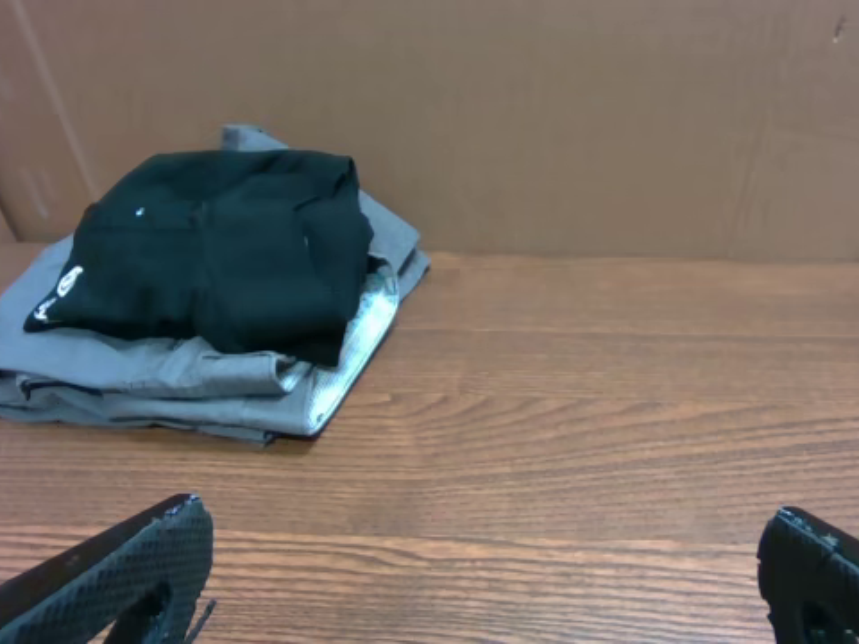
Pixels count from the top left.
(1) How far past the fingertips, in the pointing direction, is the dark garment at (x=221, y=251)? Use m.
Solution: 0.29 m
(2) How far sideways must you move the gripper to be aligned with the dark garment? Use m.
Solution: 0.17 m left
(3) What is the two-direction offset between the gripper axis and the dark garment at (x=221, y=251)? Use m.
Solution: 0.17 m left, 0.05 m down
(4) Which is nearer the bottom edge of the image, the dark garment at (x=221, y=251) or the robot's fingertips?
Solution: the robot's fingertips
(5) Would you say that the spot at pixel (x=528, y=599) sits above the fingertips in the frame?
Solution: no
